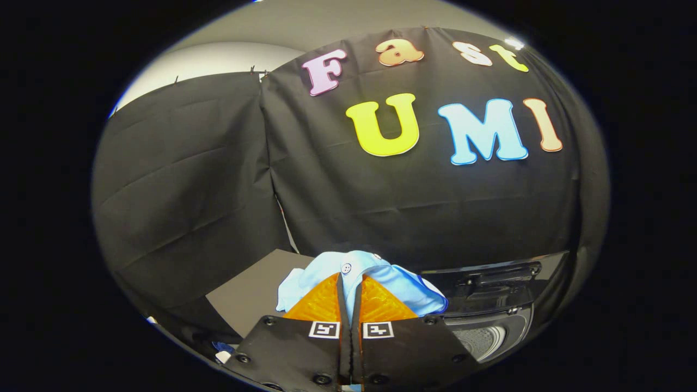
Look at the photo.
**Camera distance of point <219, 208> in cm? Answer in a sentence.**
The depth of point <219, 208> is 67.4 cm.

**Say whether point <397, 234> is located less than 200 cm from the camera that shot this. Answer yes or no.**
Yes

**Tell me which of point <250, 293> and point <370, 104> sits nearer to the lens. Answer in a sentence.**
Between point <250, 293> and point <370, 104>, the one more in the foreground is point <250, 293>.

**Tell me if point <375, 210> is beyond 50 cm from the camera. Answer yes or no.**
Yes

